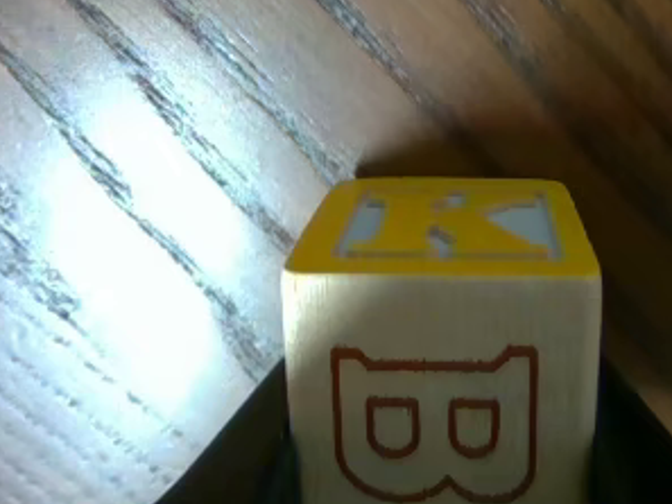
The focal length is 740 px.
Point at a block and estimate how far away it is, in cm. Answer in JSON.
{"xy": [442, 274], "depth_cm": 7.0}
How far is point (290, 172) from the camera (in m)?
0.100
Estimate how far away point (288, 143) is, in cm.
9.9
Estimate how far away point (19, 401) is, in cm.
11.4
